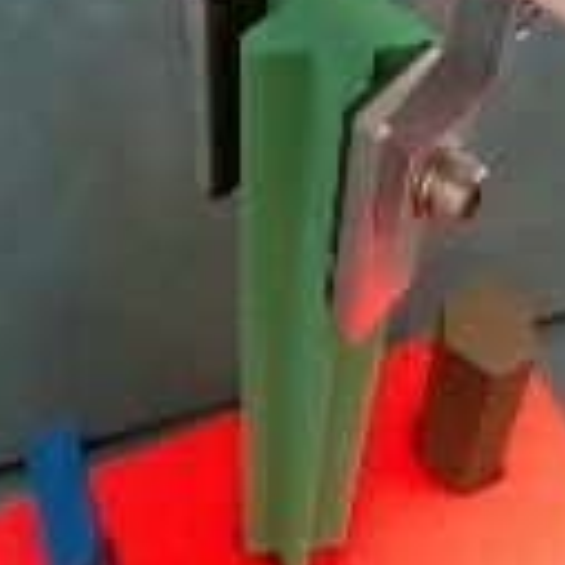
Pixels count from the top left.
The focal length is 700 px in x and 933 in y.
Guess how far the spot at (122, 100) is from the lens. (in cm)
31.3 cm
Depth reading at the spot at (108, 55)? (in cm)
31.1 cm
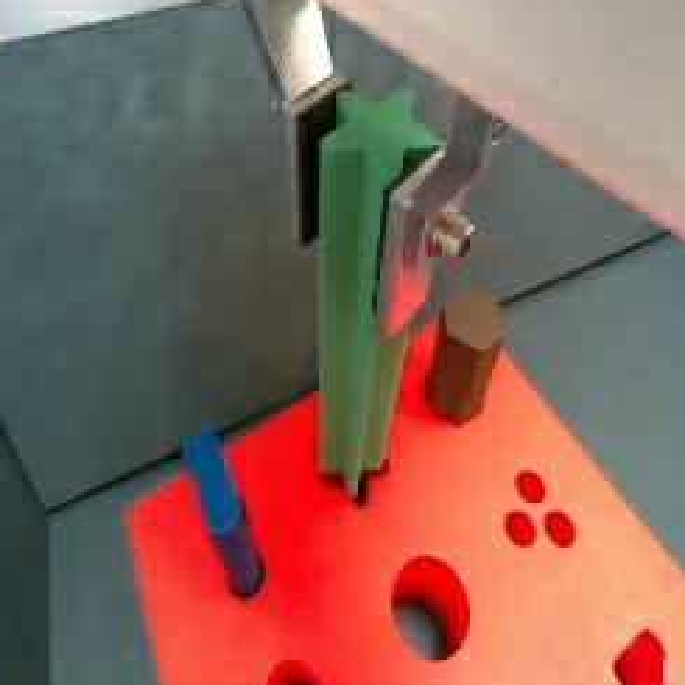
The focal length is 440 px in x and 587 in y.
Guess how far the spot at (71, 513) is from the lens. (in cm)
27.8 cm
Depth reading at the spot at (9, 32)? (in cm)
40.3 cm
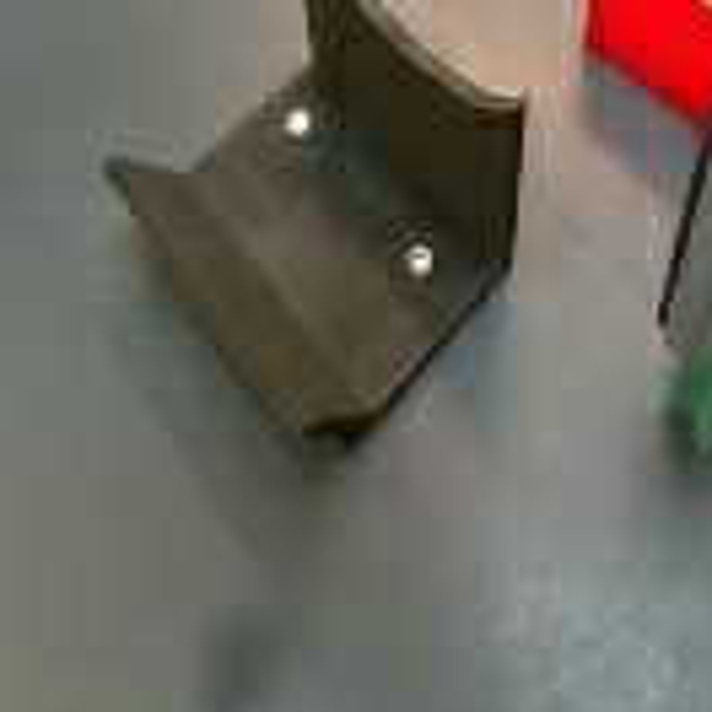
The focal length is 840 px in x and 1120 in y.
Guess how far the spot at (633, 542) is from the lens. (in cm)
29.2 cm
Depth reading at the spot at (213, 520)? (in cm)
31.2 cm
